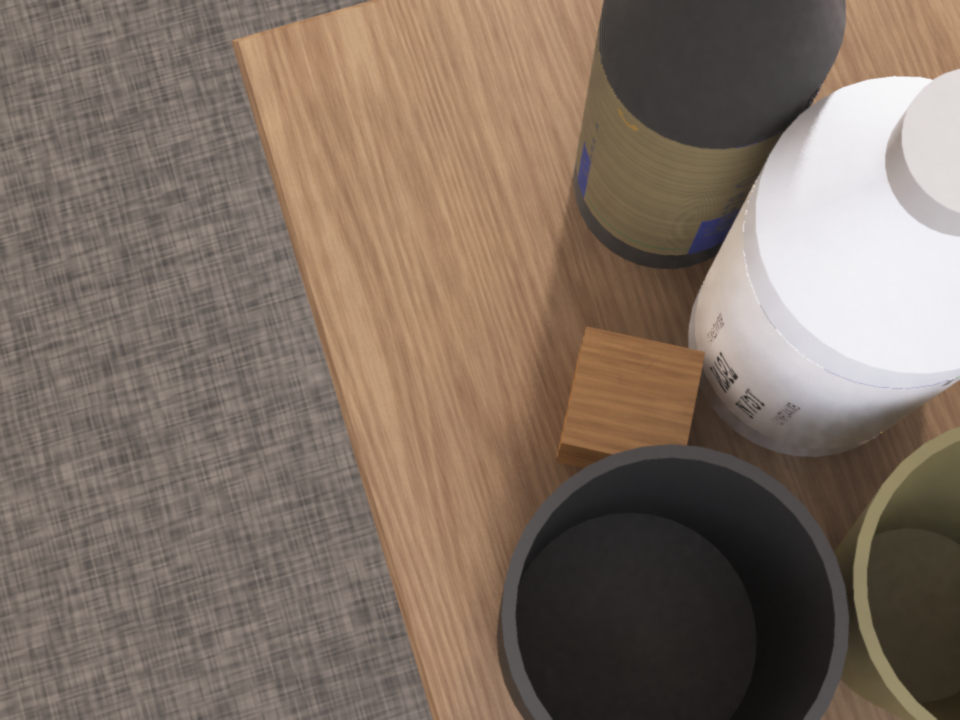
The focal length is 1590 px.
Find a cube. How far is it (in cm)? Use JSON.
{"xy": [628, 396], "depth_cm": 42.8}
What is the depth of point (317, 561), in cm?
123.0
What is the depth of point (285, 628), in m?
1.219
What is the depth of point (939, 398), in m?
0.462
